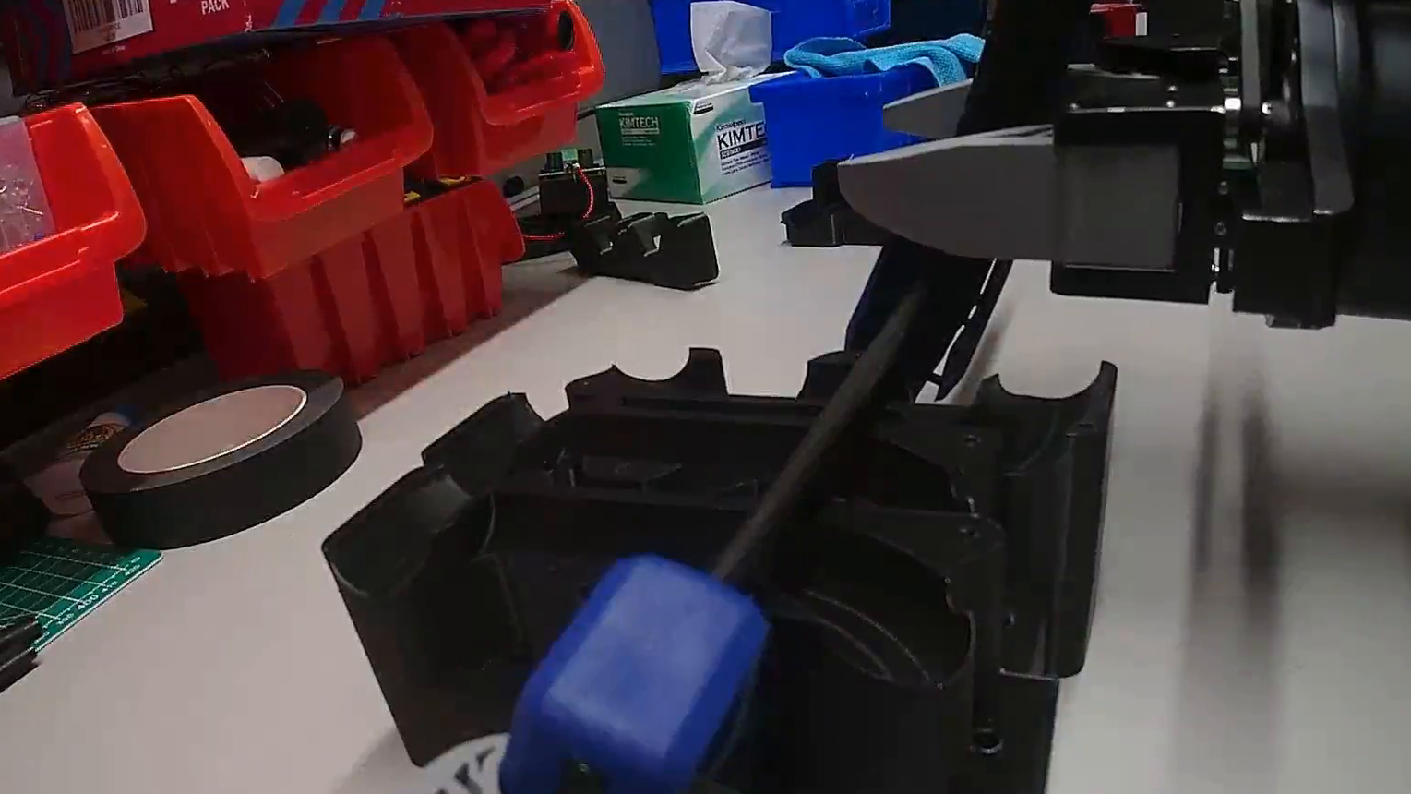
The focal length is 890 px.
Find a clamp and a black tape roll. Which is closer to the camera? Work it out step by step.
Clamp: at (628, 731), depth ≈ 10.6 cm
Black tape roll: at (217, 454), depth ≈ 33.4 cm
Comparison: 10.6 < 33.4
Answer: clamp
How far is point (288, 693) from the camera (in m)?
0.233
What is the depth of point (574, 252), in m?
0.555
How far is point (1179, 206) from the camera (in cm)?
14.8
